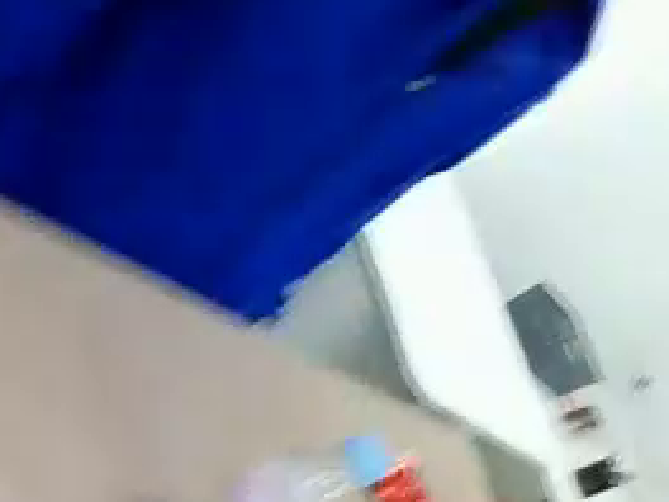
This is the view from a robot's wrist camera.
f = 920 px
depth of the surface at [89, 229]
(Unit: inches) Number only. 26.0
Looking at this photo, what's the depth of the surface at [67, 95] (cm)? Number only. 62.5
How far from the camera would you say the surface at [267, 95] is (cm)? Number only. 61.8
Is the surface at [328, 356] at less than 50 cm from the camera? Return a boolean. false
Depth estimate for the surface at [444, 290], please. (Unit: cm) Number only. 134.8
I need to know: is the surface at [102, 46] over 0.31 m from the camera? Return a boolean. true
